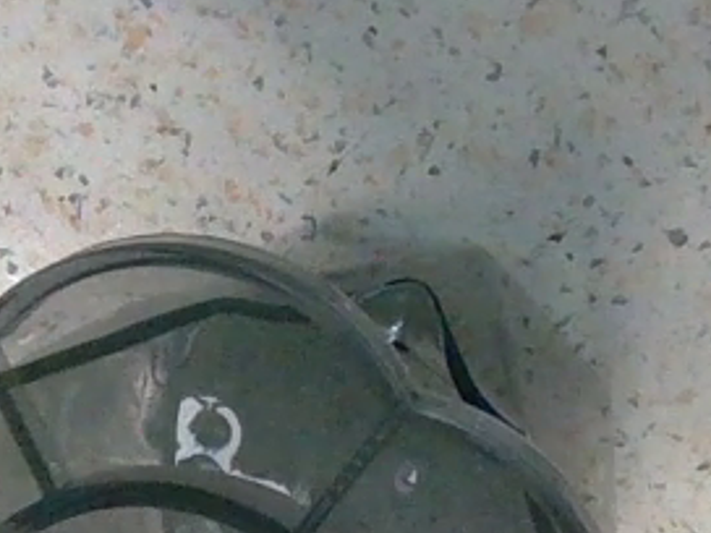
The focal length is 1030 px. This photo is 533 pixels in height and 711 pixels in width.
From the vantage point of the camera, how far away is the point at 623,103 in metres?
0.189

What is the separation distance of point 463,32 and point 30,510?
4.81 inches

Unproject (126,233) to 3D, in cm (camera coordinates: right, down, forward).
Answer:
(-4.3, -0.6, 20.9)

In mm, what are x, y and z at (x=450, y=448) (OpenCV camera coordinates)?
(9, 17, 97)

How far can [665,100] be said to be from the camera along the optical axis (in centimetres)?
18.7

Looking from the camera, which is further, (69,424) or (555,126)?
(555,126)

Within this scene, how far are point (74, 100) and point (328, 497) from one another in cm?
13.3

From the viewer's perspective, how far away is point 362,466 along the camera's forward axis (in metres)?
0.098

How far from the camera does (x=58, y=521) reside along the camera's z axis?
10.6 centimetres

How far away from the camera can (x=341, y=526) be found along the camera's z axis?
9.8 centimetres

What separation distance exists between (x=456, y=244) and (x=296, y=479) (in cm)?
10.3

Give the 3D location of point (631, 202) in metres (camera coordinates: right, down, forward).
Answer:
(0.052, -0.012, 0.190)

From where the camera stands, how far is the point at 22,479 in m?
0.107

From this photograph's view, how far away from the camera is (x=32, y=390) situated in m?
0.107

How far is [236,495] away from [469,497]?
0.023m

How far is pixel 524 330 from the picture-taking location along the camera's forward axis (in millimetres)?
195

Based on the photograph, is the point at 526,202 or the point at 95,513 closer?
the point at 95,513

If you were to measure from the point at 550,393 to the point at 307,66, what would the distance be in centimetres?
7.7

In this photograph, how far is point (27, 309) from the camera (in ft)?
0.349

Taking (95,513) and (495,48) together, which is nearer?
(95,513)
